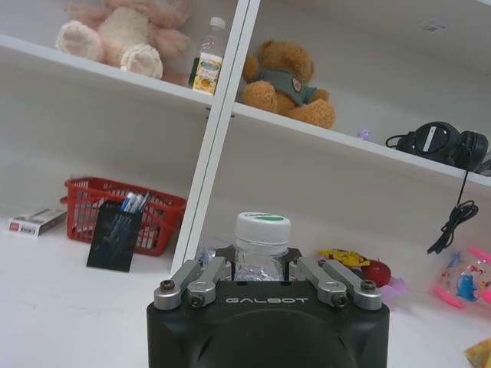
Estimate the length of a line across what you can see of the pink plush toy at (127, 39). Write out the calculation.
Real span ≈ 24.7 cm
Edges: (57, 39), (188, 39)
Apparent span = 188 - 57 = 131 px
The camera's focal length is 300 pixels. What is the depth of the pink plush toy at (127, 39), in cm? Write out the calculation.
Distance = focal length × real span / apparent span = 300 × 24.7 / 131 = 56.6 cm
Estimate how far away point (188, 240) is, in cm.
56.7
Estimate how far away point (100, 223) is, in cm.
50.9
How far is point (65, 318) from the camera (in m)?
0.37
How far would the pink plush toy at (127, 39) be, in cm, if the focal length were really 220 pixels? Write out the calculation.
Distance = focal length × real span / apparent span = 220 × 24.7 / 131 = 41.5 cm
